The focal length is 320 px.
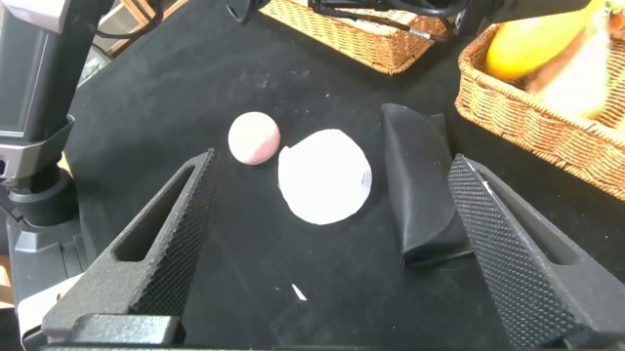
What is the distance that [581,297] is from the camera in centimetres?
6.6

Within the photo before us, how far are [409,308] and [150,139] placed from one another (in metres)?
0.465

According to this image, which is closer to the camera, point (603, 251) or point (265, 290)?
point (603, 251)

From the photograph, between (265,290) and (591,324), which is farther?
(265,290)

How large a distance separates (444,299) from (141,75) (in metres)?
0.664

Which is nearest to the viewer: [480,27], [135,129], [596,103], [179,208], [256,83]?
[179,208]

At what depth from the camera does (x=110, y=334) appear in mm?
62

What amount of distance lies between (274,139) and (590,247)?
0.332 metres

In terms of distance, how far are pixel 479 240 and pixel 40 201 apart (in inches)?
24.02

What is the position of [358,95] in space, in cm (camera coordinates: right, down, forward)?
(6.5, -11.3, 42.8)

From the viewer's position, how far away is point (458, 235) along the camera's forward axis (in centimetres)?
28.5

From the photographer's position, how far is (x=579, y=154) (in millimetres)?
273

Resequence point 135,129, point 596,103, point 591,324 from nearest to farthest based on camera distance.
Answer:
point 591,324 → point 596,103 → point 135,129

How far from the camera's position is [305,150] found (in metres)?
0.368

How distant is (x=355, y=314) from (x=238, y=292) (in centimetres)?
12.9

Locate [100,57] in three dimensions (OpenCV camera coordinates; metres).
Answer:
(-1.212, -0.700, 1.806)

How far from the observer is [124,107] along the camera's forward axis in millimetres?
596

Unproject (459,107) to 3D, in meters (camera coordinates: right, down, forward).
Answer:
(0.170, -0.081, 0.362)

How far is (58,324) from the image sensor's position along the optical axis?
65 mm

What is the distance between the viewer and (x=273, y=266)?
1.131ft

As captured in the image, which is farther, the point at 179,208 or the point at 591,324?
the point at 179,208

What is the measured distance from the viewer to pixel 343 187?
34.1 centimetres

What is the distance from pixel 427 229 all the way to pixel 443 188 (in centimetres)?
4.5
